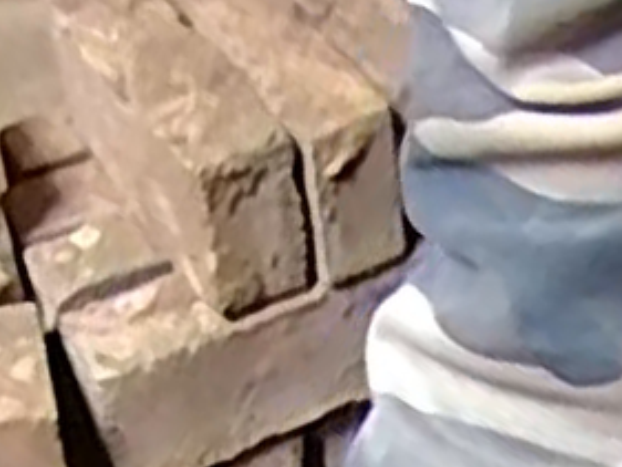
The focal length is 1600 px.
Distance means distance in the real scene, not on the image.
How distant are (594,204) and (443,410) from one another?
0.080 metres

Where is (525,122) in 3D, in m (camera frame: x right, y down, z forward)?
(0.042, -0.022, 0.317)

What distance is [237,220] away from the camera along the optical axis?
2.936ft

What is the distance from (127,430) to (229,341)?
81mm

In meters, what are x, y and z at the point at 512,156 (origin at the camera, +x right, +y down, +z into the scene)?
(0.041, -0.016, 0.327)

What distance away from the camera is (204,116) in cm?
89.9

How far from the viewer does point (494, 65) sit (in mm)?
312

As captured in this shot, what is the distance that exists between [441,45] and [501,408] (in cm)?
8.4

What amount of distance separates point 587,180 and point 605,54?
0.080ft

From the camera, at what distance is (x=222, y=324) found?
0.944m

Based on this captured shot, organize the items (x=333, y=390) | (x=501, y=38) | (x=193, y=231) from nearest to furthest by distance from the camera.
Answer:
(x=501, y=38)
(x=193, y=231)
(x=333, y=390)

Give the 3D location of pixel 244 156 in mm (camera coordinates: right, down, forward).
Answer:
(-36, -42, 873)

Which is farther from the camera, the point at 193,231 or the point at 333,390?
the point at 333,390

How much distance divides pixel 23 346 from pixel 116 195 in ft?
0.447

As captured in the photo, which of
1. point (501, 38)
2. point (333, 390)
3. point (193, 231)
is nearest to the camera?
point (501, 38)

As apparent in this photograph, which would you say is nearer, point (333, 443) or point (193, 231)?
point (193, 231)

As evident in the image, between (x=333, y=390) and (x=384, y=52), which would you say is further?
(x=333, y=390)

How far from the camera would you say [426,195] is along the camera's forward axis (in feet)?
1.166

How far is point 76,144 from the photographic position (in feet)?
3.612

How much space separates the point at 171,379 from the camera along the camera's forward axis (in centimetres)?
93.7

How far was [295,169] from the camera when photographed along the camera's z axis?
89.1 centimetres

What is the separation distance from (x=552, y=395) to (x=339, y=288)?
62.2 centimetres

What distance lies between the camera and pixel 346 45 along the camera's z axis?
960 mm
